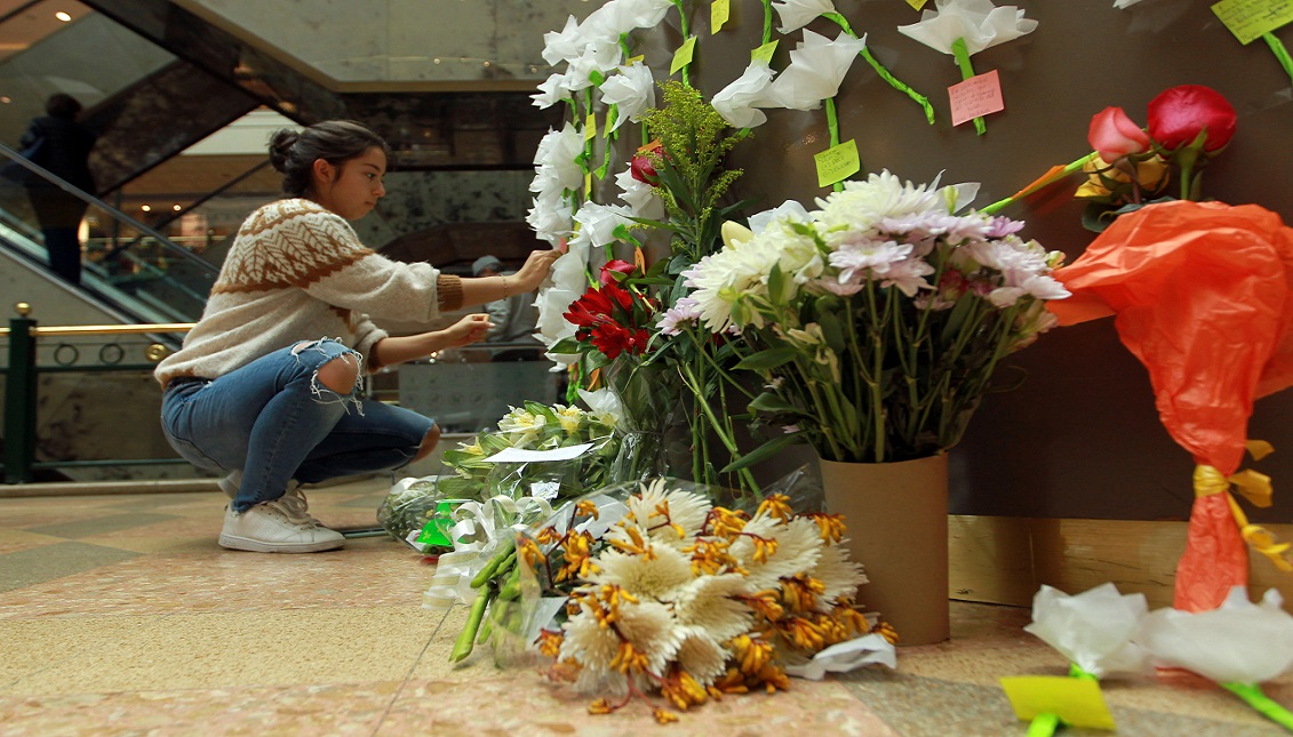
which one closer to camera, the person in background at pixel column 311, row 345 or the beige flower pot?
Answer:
The beige flower pot
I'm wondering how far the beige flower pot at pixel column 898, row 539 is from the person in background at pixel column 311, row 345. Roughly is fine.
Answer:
4 ft
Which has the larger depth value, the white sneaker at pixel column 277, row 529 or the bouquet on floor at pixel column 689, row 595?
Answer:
The white sneaker
